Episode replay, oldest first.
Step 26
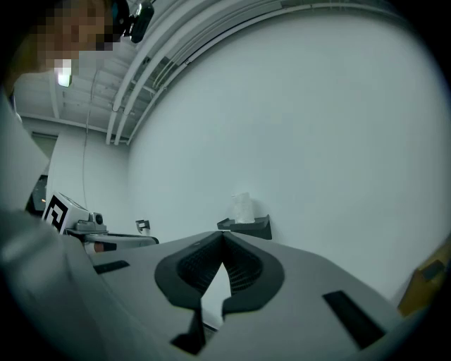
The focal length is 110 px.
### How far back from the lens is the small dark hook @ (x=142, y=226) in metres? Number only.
0.994

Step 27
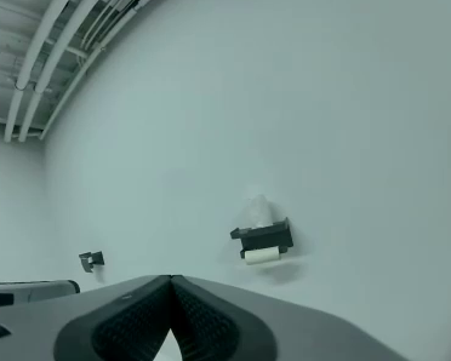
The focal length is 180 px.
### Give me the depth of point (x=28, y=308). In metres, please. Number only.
0.035

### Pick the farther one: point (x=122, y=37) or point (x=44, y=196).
point (x=44, y=196)

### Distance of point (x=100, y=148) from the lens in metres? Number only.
1.068

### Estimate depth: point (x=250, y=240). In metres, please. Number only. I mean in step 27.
0.651

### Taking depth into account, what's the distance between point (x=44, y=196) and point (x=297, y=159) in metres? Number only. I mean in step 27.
2.598

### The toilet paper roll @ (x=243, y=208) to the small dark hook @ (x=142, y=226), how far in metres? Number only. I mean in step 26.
1.282

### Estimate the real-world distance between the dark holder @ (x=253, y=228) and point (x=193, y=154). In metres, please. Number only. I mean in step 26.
0.519

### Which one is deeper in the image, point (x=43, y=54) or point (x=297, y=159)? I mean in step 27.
point (x=43, y=54)

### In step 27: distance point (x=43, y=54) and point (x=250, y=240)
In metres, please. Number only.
2.304

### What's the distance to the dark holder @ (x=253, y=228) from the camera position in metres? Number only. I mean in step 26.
0.313

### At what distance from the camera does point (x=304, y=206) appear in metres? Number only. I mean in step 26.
0.311

